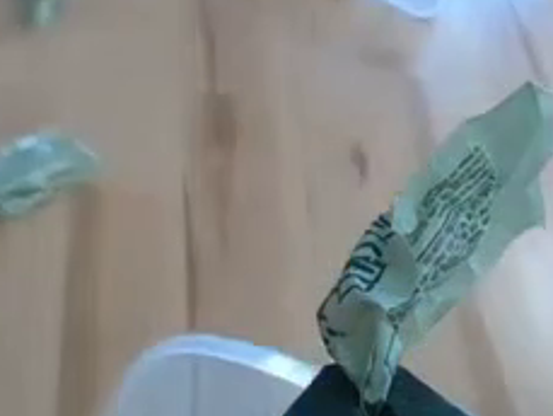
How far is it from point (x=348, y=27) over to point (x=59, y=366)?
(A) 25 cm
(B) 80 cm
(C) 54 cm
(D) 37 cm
(A) 25 cm
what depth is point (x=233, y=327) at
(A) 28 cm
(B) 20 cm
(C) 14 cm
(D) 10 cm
(A) 28 cm
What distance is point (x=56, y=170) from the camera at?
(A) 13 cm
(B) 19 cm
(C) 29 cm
(C) 29 cm
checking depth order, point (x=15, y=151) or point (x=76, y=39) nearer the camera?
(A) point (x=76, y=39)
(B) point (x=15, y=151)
(B) point (x=15, y=151)
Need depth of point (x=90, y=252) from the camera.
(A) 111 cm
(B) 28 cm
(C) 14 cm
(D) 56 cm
(B) 28 cm
